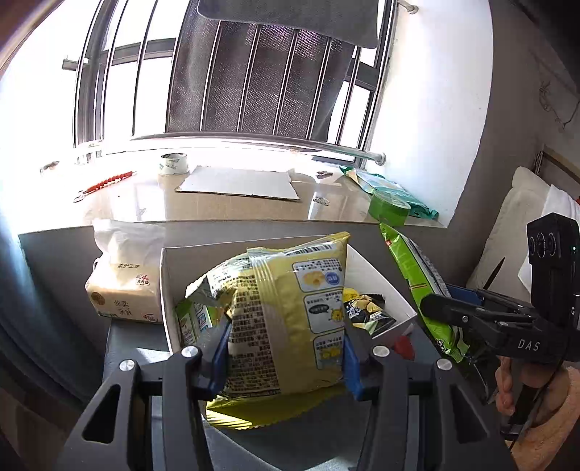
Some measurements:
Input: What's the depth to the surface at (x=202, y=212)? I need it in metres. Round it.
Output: 0.37 metres.
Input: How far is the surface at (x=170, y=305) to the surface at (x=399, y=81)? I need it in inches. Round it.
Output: 43 inches.
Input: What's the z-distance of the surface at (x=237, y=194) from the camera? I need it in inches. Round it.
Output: 18 inches.
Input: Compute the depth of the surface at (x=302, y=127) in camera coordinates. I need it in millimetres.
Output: 721 millimetres.
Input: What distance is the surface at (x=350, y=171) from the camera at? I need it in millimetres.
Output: 750 millimetres.
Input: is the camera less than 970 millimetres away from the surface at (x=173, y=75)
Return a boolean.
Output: True
